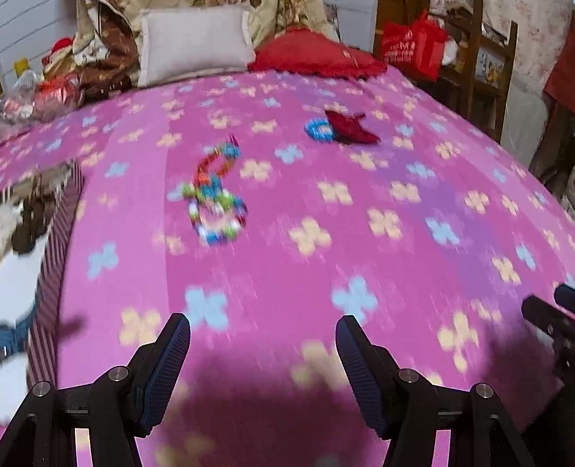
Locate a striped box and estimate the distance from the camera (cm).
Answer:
(52, 247), 19.1 cm

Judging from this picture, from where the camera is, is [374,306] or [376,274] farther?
[376,274]

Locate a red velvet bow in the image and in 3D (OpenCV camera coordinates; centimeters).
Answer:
(349, 126), at (9.3, -15.6, 38.3)

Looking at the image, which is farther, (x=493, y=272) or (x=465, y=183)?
(x=465, y=183)

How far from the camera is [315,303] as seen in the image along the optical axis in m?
0.207

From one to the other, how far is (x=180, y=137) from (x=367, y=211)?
295 mm

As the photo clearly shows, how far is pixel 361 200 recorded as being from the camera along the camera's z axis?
0.298m

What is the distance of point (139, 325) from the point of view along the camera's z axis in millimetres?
181

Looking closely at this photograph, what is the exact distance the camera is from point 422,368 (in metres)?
0.170

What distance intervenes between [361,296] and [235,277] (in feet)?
0.334

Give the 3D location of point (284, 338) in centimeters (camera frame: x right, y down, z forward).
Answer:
(-0.1, 7.3, 18.5)

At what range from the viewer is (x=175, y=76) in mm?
766

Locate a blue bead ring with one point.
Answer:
(318, 131)

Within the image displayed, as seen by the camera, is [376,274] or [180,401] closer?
[180,401]

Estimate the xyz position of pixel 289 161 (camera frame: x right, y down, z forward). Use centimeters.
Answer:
(0.3, -9.0, 34.4)

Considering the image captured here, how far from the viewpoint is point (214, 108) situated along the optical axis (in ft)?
1.559

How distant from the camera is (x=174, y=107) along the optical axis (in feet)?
1.600

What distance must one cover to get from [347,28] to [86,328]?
4.842 ft

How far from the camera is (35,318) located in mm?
135

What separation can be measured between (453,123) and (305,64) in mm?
429
